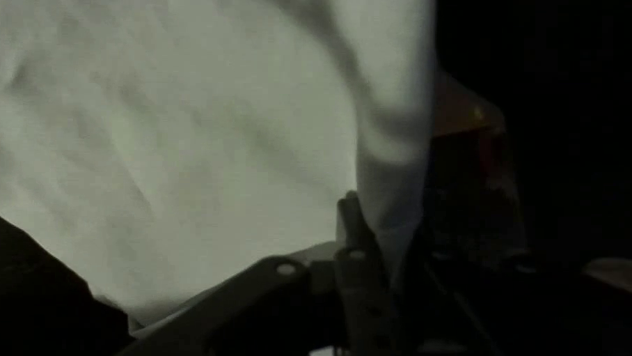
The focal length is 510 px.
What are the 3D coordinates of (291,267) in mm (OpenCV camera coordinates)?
(-6, 21, 120)

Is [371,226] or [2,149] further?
[2,149]

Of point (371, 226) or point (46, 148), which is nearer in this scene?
point (371, 226)

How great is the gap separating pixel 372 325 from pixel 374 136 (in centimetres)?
7.9

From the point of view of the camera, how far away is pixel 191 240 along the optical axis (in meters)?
0.220

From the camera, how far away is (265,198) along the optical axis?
0.200 m

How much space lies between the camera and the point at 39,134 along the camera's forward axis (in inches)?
7.81

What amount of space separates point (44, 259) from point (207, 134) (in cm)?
15.1

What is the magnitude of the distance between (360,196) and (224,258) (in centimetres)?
8.3

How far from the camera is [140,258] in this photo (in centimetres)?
23.0

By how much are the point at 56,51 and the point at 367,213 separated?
12.6 centimetres

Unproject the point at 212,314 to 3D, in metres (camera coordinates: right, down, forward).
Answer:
(-0.021, 0.028, 0.102)

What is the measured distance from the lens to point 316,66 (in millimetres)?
168

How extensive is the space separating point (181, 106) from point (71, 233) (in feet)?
0.295

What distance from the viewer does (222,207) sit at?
0.681 ft

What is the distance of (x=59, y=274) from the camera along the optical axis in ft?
0.919

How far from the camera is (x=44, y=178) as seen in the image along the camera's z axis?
21.0 centimetres

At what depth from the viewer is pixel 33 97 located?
0.623 ft

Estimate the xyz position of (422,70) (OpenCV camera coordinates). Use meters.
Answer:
(0.031, -0.032, 0.153)

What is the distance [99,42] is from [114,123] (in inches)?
1.28

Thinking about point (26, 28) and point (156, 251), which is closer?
point (26, 28)
